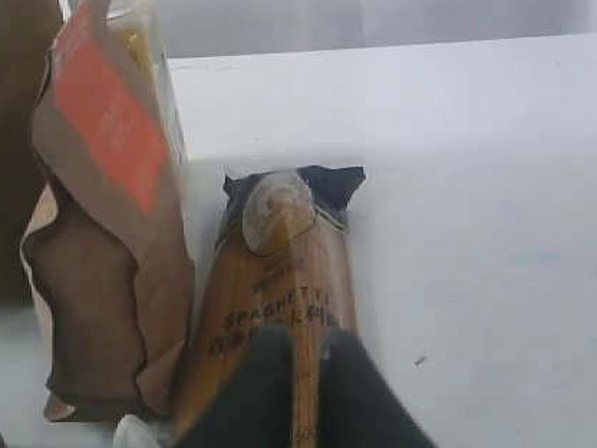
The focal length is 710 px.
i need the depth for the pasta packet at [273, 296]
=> 35.8cm
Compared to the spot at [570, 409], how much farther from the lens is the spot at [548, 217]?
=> 11.7cm
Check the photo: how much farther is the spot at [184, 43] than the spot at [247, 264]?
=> 40.5cm
